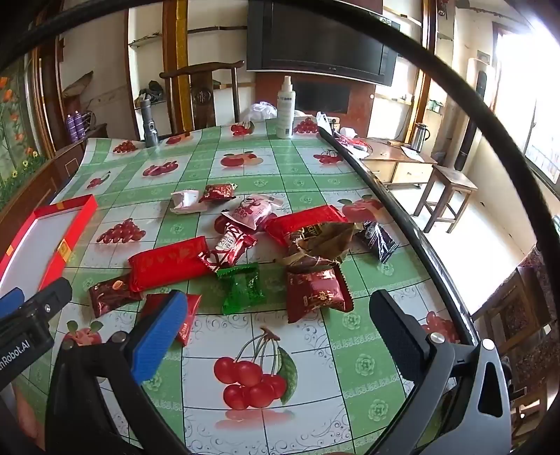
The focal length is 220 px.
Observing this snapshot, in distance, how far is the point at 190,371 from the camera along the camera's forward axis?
0.147m

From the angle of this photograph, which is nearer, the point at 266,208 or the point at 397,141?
the point at 266,208

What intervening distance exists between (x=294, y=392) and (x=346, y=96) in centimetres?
194.8

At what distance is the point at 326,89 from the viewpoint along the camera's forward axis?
143.1 cm

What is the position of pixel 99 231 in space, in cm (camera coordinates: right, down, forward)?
(-29.2, 0.1, 26.5)

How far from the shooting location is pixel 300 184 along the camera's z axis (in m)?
0.366

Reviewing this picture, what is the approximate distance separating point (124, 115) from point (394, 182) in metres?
2.374

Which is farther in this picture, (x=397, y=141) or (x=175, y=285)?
(x=397, y=141)

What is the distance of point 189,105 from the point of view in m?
1.257

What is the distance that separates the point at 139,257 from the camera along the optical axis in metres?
0.217

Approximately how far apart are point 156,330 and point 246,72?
1.691 metres

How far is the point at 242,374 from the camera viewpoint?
15.0 cm

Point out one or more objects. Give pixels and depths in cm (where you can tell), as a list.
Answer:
- dark blue packet (378, 240): 25.1 cm
- dark red packet (317, 292): 18.3 cm
- green packet (242, 287): 19.6 cm
- red box (56, 245)
- pink pouch (252, 212): 27.3 cm
- crumpled brown wrapper (320, 245): 20.9 cm

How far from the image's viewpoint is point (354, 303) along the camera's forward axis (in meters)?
0.204

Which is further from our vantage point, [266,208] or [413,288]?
[266,208]

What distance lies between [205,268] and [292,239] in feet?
0.316

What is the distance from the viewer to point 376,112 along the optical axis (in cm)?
165.8

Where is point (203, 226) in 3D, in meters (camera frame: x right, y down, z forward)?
(-0.100, -0.006, 0.282)
